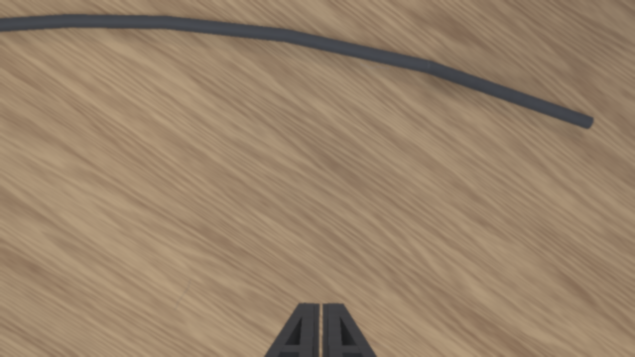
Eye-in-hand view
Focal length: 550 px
Operator: How far from the camera would you say point (52, 179) is?
Robot: ~12 inches
Operator: What depth does the camera see point (389, 163) at?
Robot: ~11 inches
Operator: how far point (389, 163) from point (447, 329)
Robot: ~4 inches
Operator: the depth at point (351, 99)?
Robot: ~11 inches
